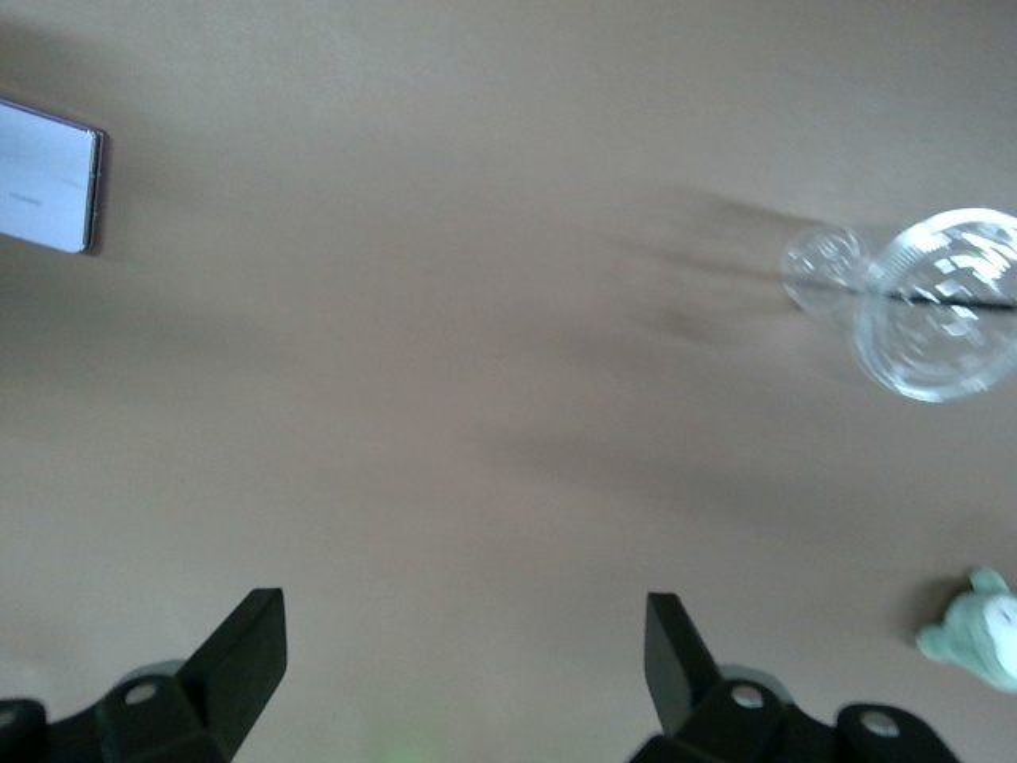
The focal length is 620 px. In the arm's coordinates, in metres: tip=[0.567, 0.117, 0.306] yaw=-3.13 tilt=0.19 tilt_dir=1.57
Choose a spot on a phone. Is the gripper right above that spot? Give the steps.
Phone: pixel (51, 154)
Where the gripper would land: (494, 336)
Error right in the image ≈ -0.288 m
Error up in the image ≈ 0.131 m
Image right, in the arm's axes = (cos(yaw), sin(yaw)) = (cos(-3.13), sin(-3.13)) = (-1.000, -0.012)
Image up, in the arm's axes = (-sin(yaw), cos(yaw)) = (0.012, -1.000)
Move = error right · image right + error up · image up = -0.288 · (-1.000, -0.012) + 0.131 · (0.012, -1.000) = (0.290, -0.128) m
Target = tip + move = (0.567, 0.117) + (0.290, -0.128) = (0.857, -0.011) m
Distance to move = √(0.290² + (-0.128)²) = 0.317 m
Lined up (within 0.02 m)? 0.317 ≥ 0.02, so no
